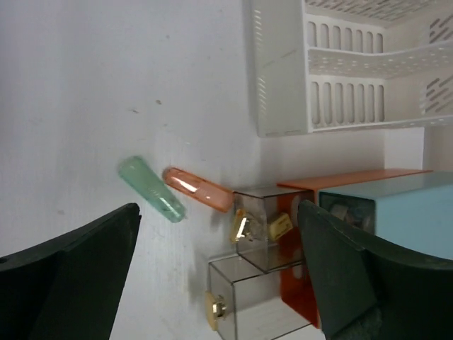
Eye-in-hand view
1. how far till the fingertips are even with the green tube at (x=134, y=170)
99 mm
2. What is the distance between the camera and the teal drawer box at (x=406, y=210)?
245 mm
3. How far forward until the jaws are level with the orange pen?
99 mm
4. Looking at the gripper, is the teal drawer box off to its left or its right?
right
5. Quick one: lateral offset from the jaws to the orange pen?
left: 16 mm
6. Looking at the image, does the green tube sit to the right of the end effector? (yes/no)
no
